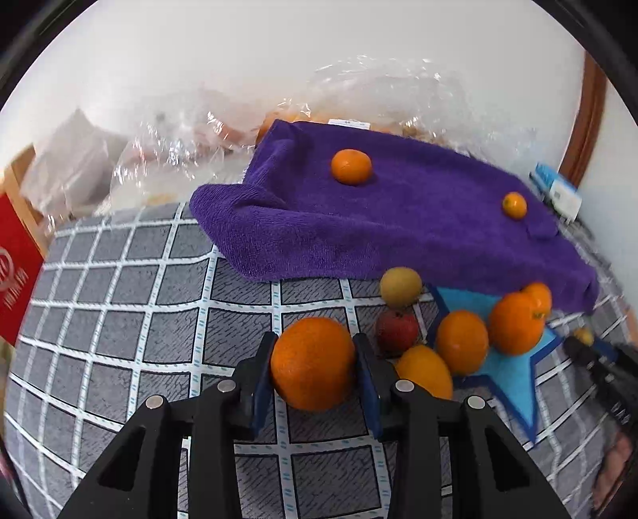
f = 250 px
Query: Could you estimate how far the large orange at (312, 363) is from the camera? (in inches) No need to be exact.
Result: 3in
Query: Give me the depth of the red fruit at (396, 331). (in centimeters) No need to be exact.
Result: 11cm
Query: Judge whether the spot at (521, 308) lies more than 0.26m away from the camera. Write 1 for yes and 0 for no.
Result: 0
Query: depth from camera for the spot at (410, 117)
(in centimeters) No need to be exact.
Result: 30cm
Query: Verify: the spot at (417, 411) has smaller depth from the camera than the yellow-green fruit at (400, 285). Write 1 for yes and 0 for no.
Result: 1
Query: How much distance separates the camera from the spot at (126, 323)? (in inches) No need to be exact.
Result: 5in
